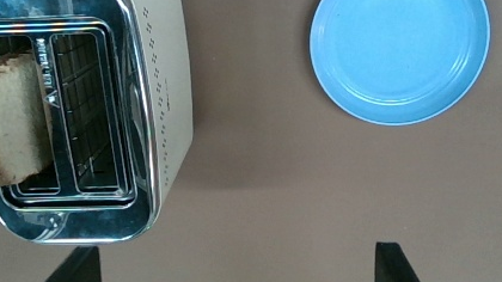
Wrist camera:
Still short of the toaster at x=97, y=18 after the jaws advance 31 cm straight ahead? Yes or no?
No
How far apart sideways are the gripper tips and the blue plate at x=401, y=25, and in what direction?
15.8 cm right
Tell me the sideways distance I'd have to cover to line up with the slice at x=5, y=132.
19.4 cm left
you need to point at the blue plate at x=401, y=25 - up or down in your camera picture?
Up
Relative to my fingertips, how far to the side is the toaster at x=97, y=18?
12.2 cm left
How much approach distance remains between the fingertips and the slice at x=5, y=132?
About 19.0 cm
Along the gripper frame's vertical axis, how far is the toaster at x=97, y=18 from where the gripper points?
9.1 cm up
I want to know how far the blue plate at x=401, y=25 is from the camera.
About 52.6 cm
